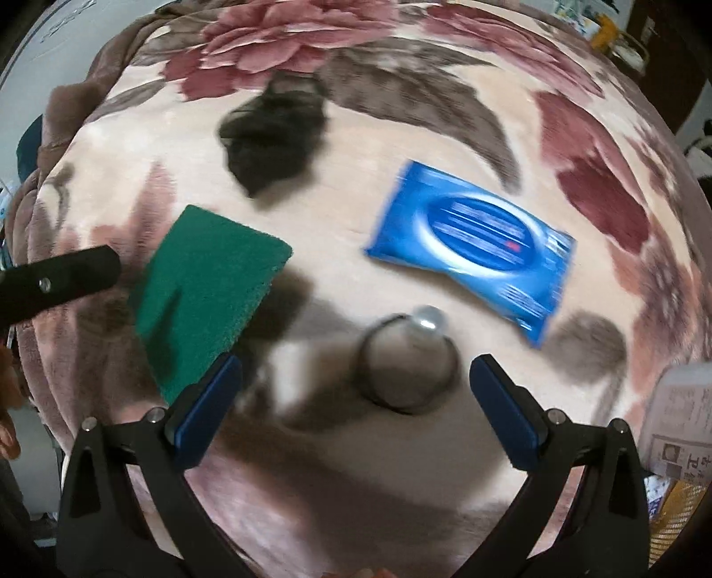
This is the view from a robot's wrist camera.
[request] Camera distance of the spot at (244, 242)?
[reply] 129 millimeters
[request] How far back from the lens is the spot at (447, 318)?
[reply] 150 millimeters
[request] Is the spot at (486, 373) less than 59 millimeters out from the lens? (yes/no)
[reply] no
